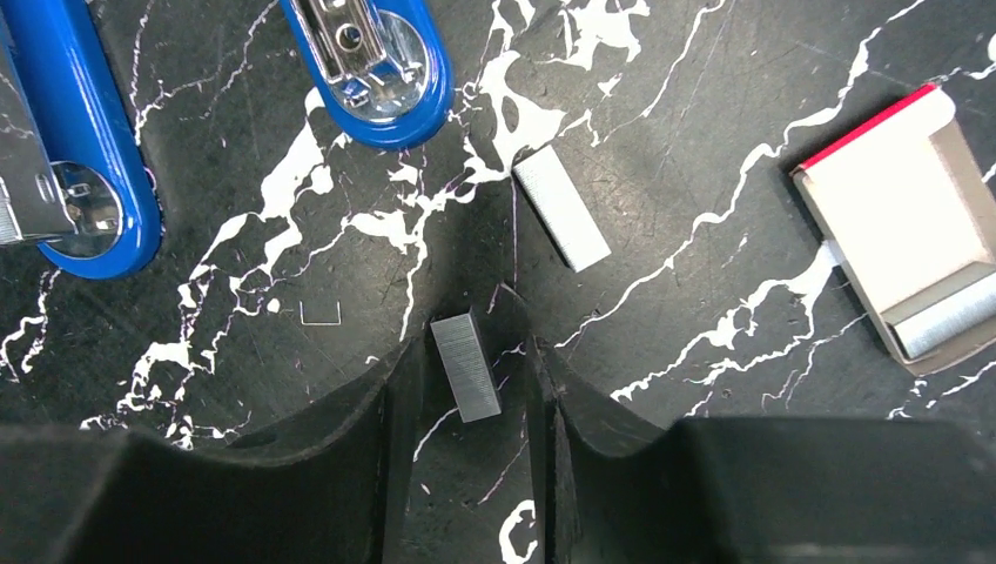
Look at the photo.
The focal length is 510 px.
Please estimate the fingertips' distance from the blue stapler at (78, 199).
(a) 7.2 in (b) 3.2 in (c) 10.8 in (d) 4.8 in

d

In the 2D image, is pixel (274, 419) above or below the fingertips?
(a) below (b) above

a

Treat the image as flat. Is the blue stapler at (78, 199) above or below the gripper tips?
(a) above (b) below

a

